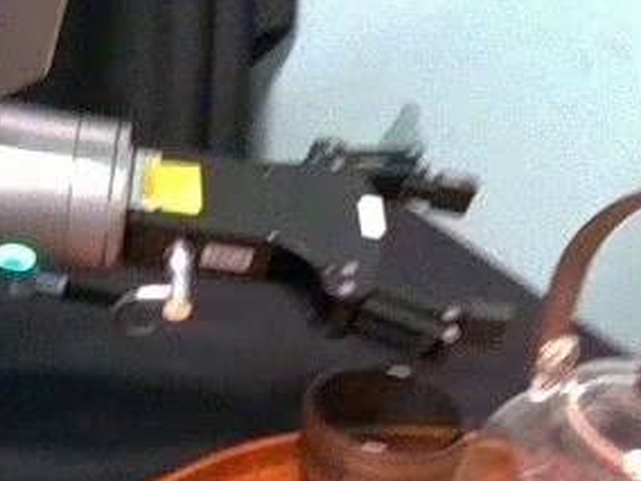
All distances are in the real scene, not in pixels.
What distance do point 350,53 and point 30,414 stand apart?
583mm

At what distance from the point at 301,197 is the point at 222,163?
1.34 inches

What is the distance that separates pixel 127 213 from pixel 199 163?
0.04 m

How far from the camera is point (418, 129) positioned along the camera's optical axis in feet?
2.75

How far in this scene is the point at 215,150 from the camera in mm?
1079

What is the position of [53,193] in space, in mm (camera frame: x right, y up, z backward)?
(-94, 16, -331)

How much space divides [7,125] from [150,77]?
731mm

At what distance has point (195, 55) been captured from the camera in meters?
1.02

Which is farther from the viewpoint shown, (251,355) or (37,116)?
(251,355)

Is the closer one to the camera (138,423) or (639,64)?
(138,423)

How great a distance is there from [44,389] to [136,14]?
0.64 meters

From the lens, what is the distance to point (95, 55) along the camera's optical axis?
1.04 meters

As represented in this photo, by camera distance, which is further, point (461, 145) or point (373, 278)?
point (461, 145)

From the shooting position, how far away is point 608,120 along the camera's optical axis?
629mm

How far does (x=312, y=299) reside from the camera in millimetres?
350

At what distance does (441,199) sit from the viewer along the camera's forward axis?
411mm

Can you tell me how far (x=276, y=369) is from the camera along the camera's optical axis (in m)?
0.52

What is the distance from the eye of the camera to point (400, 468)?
0.35 m

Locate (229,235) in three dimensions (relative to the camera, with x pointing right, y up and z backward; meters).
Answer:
(-0.034, 0.001, -0.345)

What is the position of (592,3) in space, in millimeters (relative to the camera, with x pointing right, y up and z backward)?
(193, 167, -639)

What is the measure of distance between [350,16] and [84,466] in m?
0.62

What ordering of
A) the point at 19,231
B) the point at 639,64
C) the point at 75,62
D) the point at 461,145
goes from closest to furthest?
the point at 19,231, the point at 639,64, the point at 461,145, the point at 75,62

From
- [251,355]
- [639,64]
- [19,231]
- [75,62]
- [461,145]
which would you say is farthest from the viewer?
[75,62]
